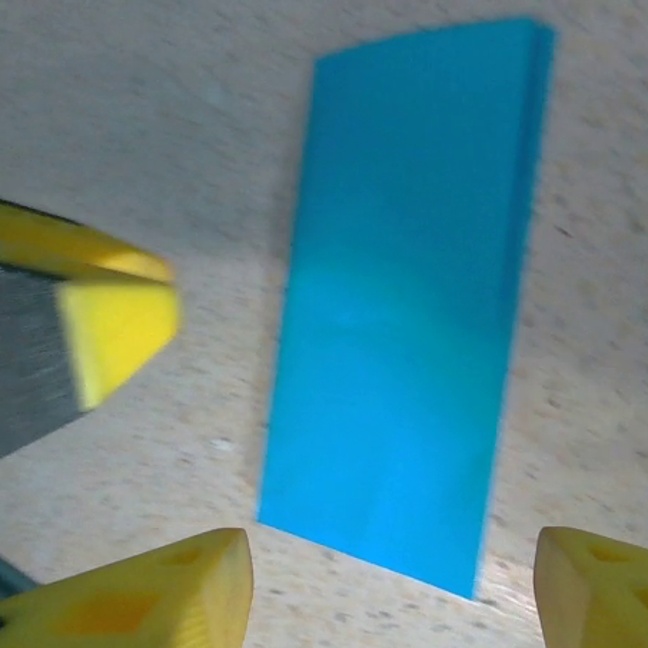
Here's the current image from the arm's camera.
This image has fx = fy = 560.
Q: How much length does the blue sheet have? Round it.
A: Roughly 20 cm.
